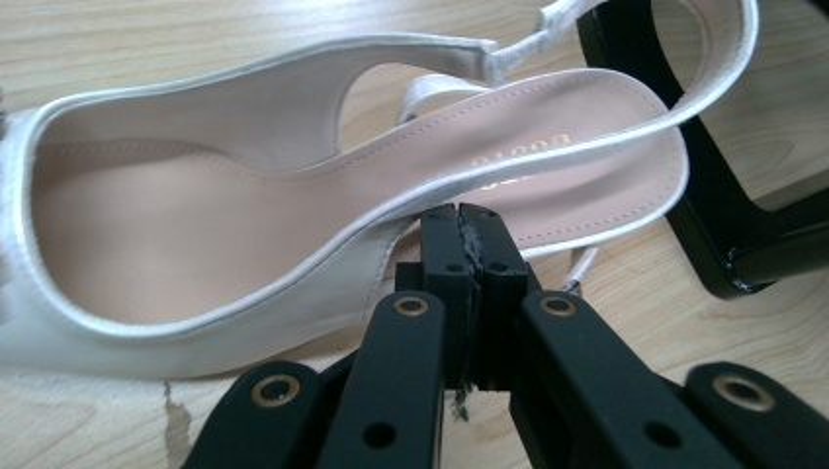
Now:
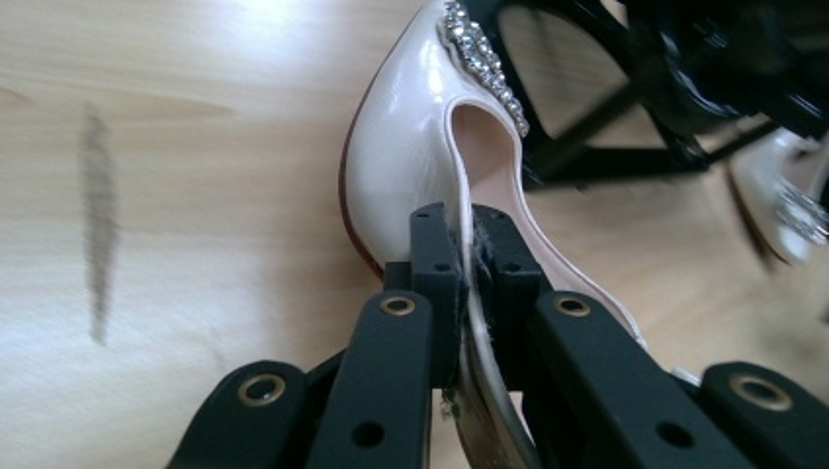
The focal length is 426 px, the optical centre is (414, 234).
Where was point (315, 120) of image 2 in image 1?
hidden
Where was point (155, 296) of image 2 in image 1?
out of view
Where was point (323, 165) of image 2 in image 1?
hidden
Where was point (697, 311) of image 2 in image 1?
out of view
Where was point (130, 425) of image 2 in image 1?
out of view
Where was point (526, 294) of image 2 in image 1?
on the gripper
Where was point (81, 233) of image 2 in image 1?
out of view
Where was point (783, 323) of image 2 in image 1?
out of view
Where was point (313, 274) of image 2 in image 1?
out of view
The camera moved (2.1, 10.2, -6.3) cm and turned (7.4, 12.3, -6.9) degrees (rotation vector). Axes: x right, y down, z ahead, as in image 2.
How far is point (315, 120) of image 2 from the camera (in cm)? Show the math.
Same point in image 1: hidden, so can't triangulate
Estimated depth ≈ 21.7 cm
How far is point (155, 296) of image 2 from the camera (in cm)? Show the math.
Same point in image 1: out of view, so can't triangulate
Estimated depth ≈ 15.1 cm
